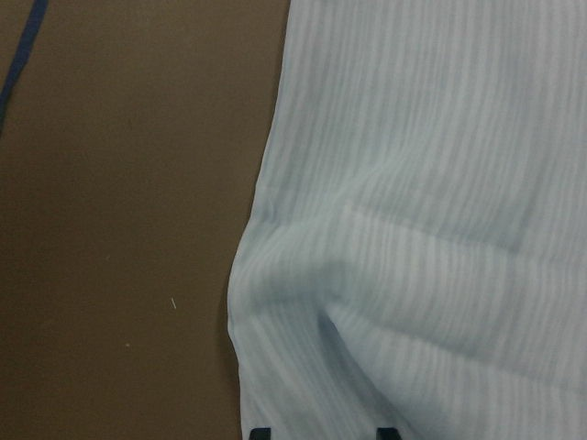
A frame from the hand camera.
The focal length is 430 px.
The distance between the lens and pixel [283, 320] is 173 millimetres.
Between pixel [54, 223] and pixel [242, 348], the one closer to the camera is pixel [242, 348].
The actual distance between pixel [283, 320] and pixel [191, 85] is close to 118 millimetres.
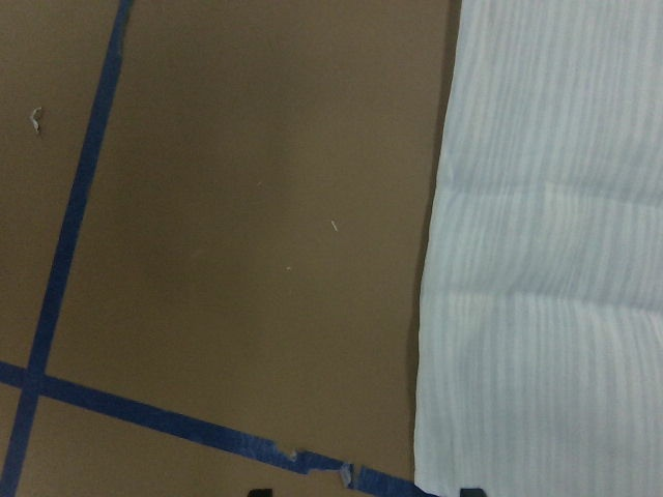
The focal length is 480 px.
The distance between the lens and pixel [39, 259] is 231 millimetres.
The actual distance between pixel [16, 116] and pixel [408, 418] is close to 237 millimetres.
